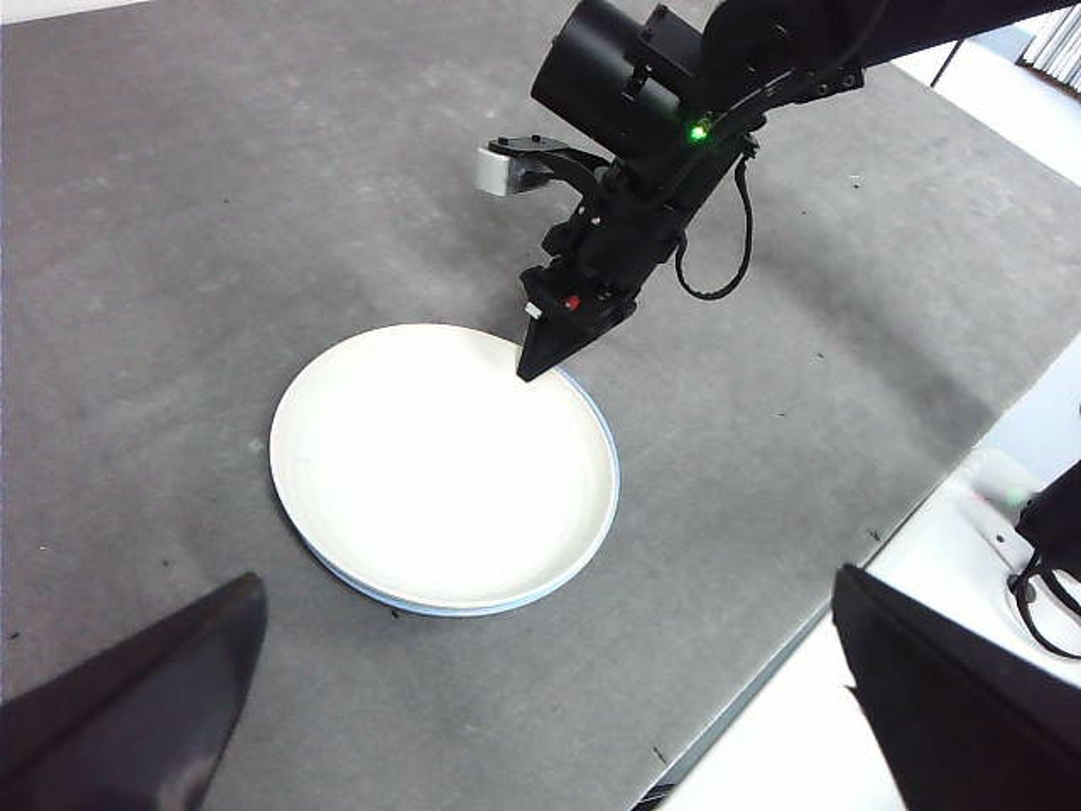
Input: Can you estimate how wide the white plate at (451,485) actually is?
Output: Around 8.1 in, I'd say.
